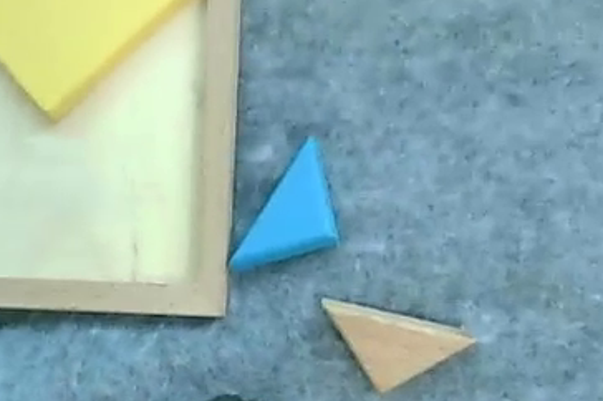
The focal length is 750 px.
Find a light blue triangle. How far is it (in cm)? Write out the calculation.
Pixel: (290, 214)
Endpoints: (267, 201), (335, 245)
Span in the image = sqrt((335 - 267)^2 + (245 - 201)^2) = 81 px
Actual span: about 2.5 cm
Distance = focal length * actual span / span in the image = 750 * 2.5 / 81 = 23.1 cm
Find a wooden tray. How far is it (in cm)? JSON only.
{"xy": [221, 126], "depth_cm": 23.2}
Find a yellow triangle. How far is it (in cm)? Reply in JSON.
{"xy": [55, 17], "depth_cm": 23.5}
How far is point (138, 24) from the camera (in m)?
0.234
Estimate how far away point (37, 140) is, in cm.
24.1
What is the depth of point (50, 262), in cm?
23.5
